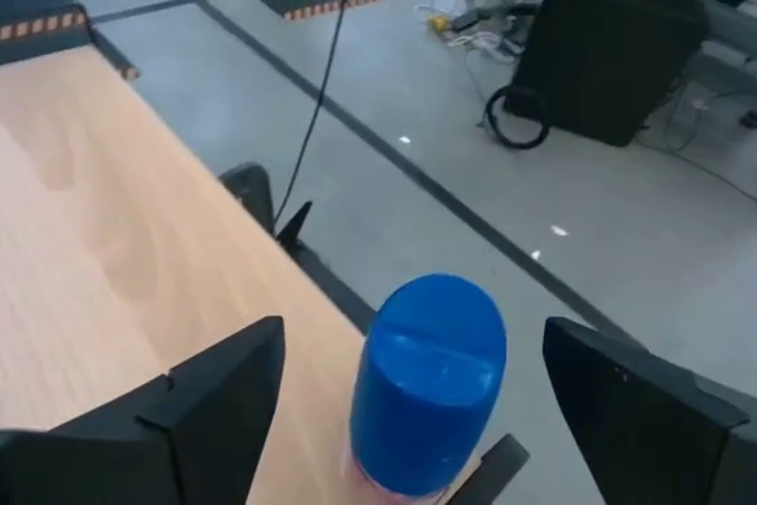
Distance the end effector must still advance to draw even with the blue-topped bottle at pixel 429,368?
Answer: 6 millimetres
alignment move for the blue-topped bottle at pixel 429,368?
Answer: 3 millimetres right, then 14 millimetres down
